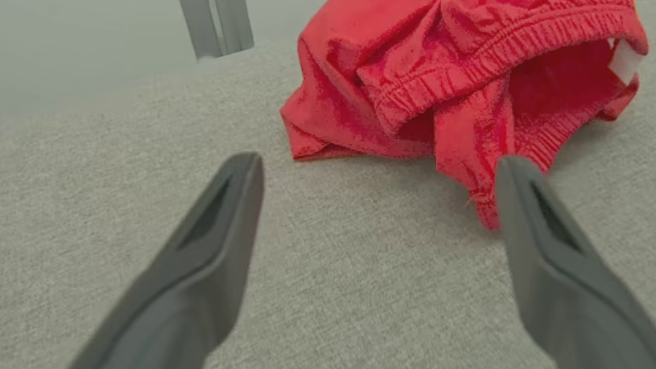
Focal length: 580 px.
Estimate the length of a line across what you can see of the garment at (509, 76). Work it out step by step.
Real span ~ 15.8 cm
Endpoints: (320, 9), (617, 115)
Apparent span = sqrt((617 - 320)**2 + (115 - 9)**2) = 315 px
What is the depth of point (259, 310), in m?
0.23
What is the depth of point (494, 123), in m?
0.24
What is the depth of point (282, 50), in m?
0.45
